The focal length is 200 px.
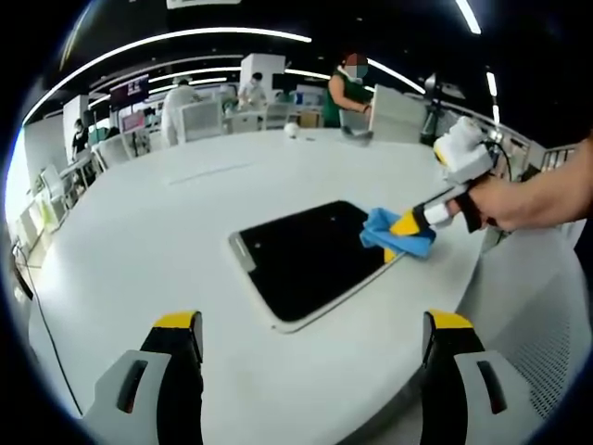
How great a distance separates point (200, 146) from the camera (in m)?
0.751

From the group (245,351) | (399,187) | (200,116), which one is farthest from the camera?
(200,116)

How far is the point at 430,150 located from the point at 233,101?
315.2 centimetres

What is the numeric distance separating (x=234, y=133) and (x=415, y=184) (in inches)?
108.31

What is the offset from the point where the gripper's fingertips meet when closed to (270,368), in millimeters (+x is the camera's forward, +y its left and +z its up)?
(11, 29, -71)

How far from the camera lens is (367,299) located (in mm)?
202

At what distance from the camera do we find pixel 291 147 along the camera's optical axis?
72.1 cm

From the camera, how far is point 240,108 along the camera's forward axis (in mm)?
2780

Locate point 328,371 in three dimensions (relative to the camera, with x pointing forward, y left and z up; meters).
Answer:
(0.137, -0.019, -0.125)

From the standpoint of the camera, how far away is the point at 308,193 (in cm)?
40.0

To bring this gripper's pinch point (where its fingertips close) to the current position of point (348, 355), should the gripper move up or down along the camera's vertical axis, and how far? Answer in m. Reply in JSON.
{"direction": "down", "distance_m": 0.067}

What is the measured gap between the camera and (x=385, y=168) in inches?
24.09

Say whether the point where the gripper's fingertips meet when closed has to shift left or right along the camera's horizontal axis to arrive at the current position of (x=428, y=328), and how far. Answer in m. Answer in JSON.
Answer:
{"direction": "right", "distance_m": 0.068}

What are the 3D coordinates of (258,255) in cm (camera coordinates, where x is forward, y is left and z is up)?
(24.2, 6.2, -3.6)

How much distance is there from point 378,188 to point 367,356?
15.49 inches

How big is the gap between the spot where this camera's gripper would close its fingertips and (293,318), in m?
0.065

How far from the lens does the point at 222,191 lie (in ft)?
1.266

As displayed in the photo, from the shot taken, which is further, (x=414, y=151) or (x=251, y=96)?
(x=251, y=96)

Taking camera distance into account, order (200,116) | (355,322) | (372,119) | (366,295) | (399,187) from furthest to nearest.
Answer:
(200,116) → (372,119) → (399,187) → (366,295) → (355,322)

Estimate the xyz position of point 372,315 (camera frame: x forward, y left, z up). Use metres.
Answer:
(0.186, -0.069, -0.094)

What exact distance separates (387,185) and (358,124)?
118.8 cm

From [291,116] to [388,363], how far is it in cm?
360.1

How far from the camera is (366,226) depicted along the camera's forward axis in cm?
28.7

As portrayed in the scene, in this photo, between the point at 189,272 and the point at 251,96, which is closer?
the point at 189,272

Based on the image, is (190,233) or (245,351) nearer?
(245,351)

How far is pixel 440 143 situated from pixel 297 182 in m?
0.318

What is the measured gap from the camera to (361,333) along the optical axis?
16.9 cm
